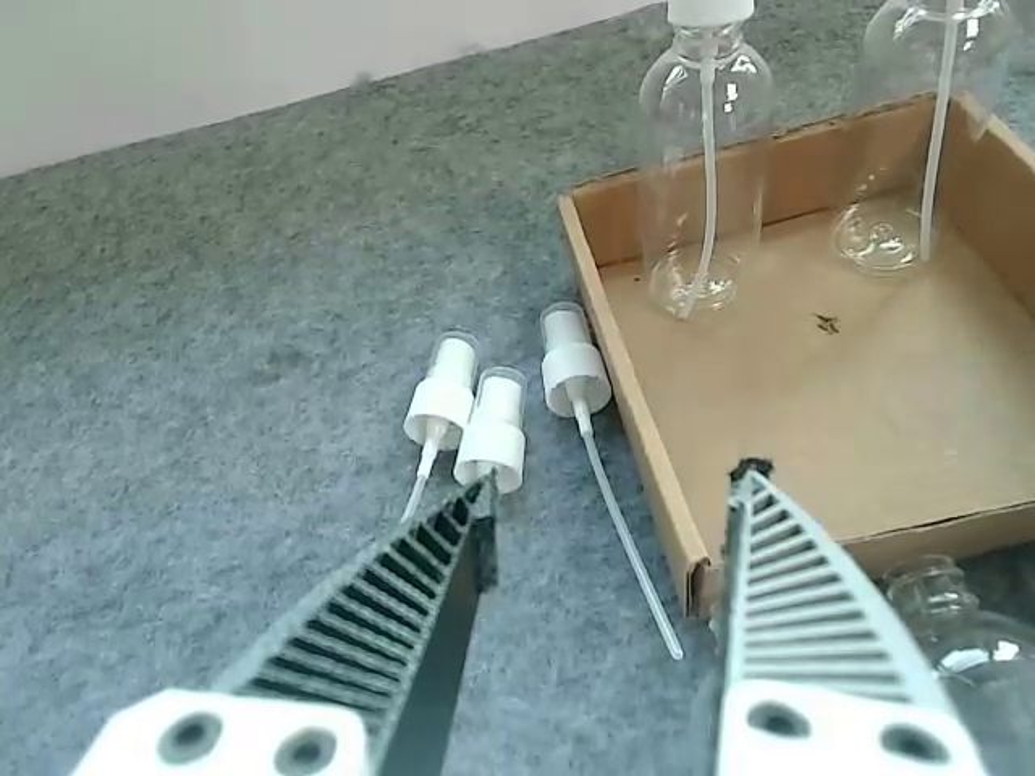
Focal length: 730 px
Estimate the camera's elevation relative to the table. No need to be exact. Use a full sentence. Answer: The lens's height over the table is 9 inches.
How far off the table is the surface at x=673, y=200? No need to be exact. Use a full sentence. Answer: Measured up from the table, the surface at x=673, y=200 is at 2 inches.
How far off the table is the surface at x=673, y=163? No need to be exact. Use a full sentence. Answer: Relative to the table, the height of the surface at x=673, y=163 is 3 inches.
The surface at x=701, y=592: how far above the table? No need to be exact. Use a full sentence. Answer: The surface at x=701, y=592 is 1 inch above the table.
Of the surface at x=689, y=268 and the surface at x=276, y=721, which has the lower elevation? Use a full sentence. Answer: Of the surface at x=689, y=268 and the surface at x=276, y=721, the surface at x=689, y=268 is lower.
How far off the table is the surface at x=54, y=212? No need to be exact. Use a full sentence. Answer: Measured up from the table, the surface at x=54, y=212 is at 0 inches.
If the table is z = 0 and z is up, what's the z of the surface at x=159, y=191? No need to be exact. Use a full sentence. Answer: Measured up from the table, the surface at x=159, y=191 is at 0 inches.
